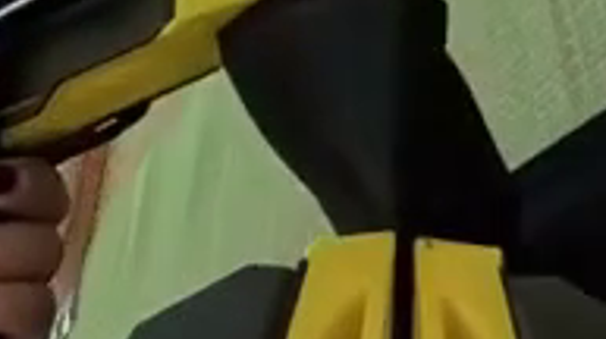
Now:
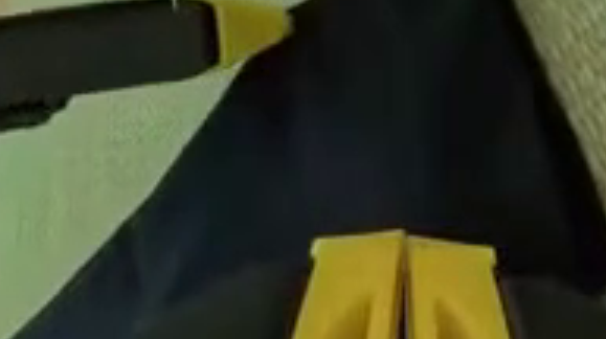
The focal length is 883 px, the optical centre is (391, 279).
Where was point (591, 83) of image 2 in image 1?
out of view
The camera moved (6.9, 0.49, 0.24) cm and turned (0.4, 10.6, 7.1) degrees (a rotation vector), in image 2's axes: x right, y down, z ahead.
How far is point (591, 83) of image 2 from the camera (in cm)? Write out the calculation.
In image 1: out of view, so can't triangulate
Estimated depth: about 20.1 cm
